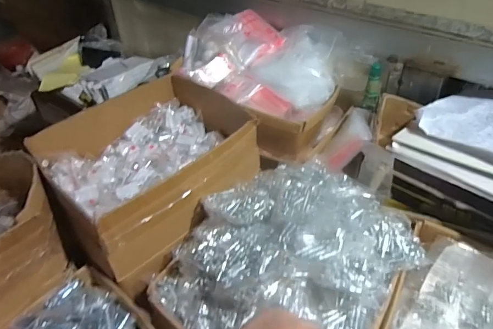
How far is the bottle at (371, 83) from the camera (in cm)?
81.8
